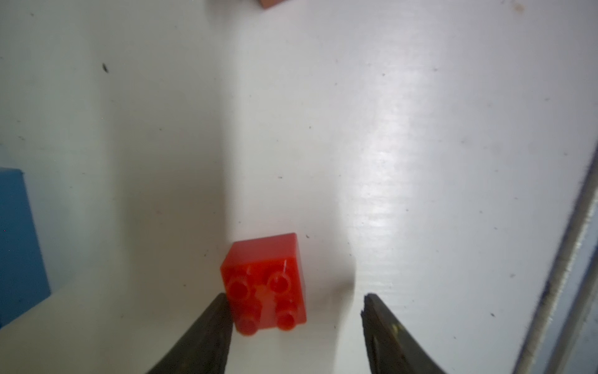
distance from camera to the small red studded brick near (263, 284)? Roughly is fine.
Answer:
3in from the camera.
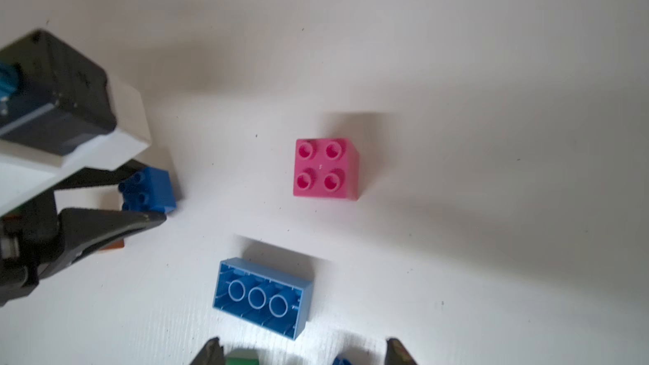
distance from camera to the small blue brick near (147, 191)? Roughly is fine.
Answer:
8in from the camera.
